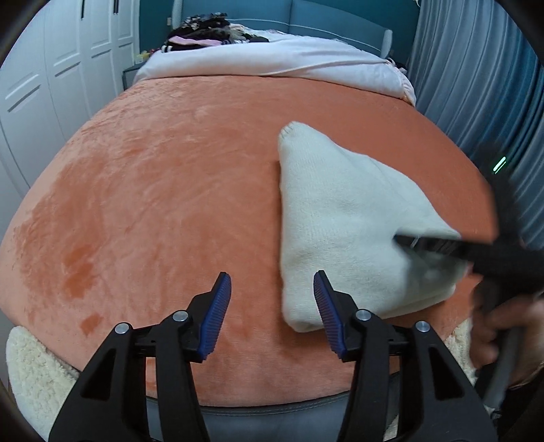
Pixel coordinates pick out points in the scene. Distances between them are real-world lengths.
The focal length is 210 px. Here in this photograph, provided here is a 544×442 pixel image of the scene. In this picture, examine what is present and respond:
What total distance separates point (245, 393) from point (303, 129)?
1.188ft

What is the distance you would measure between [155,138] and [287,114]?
0.349 meters

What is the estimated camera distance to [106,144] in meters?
0.363

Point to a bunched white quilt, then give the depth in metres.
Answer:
(272, 61), 0.760 metres

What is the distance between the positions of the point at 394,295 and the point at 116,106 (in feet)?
2.917

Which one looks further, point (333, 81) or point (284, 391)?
point (333, 81)

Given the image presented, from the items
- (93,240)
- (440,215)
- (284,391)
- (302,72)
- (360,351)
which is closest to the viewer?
(360,351)

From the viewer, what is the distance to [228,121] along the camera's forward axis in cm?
46.0

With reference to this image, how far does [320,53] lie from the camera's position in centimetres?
83.0

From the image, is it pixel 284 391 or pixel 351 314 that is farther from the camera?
pixel 284 391

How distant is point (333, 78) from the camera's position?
2.937ft

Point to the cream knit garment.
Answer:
[346,224]

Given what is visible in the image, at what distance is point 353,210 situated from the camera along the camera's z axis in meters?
0.218

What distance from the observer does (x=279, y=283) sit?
229mm

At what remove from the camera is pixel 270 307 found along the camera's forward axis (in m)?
0.212

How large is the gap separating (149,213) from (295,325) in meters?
0.239

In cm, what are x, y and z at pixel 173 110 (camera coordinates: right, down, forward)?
(-27.4, -31.3, 48.3)

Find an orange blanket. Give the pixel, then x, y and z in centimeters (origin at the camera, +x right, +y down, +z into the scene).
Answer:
(163, 190), at (-16.6, -4.9, 29.1)

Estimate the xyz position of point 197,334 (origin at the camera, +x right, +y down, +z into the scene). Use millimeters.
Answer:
(-29, 44, 70)

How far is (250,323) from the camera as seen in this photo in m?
0.199
